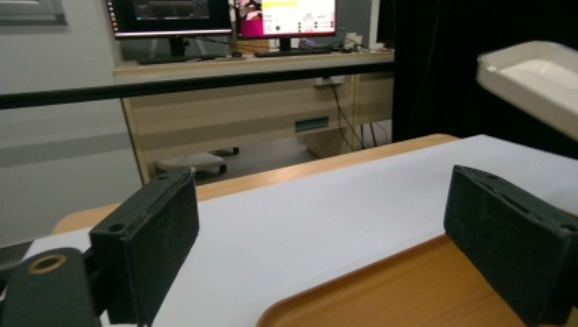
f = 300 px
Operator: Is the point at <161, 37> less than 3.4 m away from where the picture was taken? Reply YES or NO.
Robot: YES
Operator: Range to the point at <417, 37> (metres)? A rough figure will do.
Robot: 1.32 m.
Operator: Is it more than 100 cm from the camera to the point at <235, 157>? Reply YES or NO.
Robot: YES
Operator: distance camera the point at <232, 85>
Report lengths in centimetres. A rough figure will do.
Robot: I'd say 106 cm.
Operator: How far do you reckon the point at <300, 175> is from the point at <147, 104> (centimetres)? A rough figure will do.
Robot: It's about 99 cm.
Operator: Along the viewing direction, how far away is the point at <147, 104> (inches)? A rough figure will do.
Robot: It's 49 in away.
